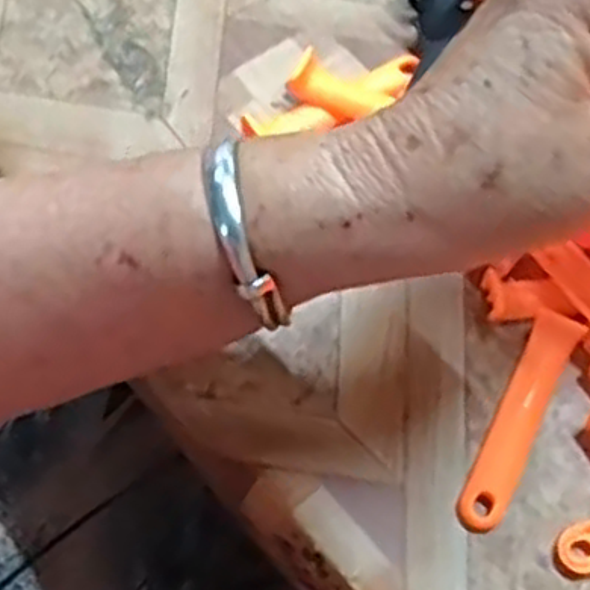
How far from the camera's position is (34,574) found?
0.449 meters

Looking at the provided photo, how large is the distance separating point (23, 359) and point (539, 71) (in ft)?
0.507

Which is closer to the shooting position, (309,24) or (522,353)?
(522,353)

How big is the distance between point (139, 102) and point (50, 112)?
3.3 cm

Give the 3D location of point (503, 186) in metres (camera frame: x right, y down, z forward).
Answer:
(0.051, -0.026, 0.244)

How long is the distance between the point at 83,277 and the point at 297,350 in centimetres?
10.1

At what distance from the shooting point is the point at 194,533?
19.14 inches

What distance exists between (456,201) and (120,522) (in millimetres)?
286

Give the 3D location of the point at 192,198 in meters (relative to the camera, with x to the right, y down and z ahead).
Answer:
(-0.026, -0.024, 0.254)

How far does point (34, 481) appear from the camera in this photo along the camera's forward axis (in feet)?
1.523

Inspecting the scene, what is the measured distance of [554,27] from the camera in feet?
0.806

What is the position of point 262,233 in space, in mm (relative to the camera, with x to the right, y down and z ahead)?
(-8, -15, 252)

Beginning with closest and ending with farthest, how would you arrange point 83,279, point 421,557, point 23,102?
point 83,279
point 421,557
point 23,102

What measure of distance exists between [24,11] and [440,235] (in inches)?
8.72

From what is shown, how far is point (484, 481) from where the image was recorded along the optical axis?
12.50 inches

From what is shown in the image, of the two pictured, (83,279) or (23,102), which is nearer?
(83,279)

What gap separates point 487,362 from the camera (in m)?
0.340

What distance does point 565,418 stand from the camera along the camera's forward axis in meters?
0.333

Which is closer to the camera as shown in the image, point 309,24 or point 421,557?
point 421,557

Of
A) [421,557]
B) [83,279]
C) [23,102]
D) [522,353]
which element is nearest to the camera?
[83,279]

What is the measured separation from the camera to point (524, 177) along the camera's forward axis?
243 mm

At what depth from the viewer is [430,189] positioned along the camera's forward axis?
0.245 m

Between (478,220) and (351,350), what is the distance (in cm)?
10.2
